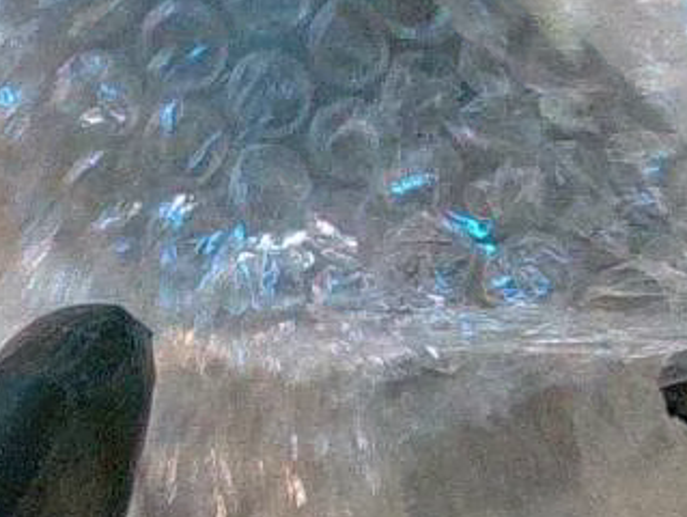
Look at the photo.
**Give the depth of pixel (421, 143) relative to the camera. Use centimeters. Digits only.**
12.5

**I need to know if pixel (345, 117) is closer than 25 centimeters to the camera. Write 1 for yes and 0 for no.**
1

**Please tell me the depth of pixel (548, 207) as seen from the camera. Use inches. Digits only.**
4.8

